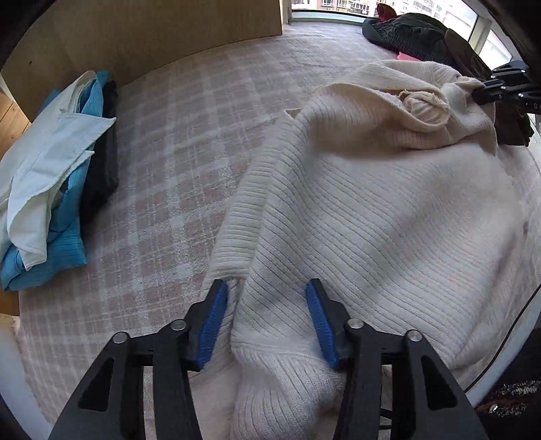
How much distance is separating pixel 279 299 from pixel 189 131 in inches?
6.97

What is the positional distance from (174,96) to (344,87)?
8.09 inches

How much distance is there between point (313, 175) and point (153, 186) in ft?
0.451

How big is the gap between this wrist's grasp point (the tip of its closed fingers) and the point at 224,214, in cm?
6.0

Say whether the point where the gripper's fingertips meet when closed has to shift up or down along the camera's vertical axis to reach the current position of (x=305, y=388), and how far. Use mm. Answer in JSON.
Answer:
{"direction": "down", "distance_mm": 41}

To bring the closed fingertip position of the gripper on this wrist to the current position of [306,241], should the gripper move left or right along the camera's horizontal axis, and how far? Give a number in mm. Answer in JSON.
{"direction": "right", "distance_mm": 24}

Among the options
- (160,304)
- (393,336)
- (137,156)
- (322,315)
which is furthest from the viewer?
(137,156)

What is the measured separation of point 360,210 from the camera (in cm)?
12.9

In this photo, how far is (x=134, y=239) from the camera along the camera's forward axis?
151 mm

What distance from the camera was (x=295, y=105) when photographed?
0.183 m

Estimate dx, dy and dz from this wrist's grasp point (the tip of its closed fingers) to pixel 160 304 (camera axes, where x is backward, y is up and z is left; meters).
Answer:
(-0.003, -0.022, 0.080)

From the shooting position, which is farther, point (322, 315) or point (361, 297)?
point (361, 297)

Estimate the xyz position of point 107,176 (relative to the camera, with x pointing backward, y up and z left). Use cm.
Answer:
(-15.5, 5.2, 15.8)

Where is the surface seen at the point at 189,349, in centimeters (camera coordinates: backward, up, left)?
(-6.6, -4.6, 3.0)

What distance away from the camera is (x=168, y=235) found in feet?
0.491

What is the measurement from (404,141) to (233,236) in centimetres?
16.1

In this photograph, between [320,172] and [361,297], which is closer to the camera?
[361,297]

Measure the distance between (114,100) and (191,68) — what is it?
0.430 feet

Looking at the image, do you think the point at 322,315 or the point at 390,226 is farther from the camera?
the point at 390,226

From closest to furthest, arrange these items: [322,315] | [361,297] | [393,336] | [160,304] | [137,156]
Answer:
[393,336], [322,315], [361,297], [160,304], [137,156]

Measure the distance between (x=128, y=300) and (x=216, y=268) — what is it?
92 mm

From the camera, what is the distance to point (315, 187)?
0.456ft

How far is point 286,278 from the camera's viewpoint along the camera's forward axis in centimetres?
11.8

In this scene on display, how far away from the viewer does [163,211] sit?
15.6 centimetres

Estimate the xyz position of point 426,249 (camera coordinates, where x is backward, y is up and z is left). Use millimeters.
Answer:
(-114, -14, -111)

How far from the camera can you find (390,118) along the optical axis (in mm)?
127

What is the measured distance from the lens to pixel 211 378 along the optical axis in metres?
0.113
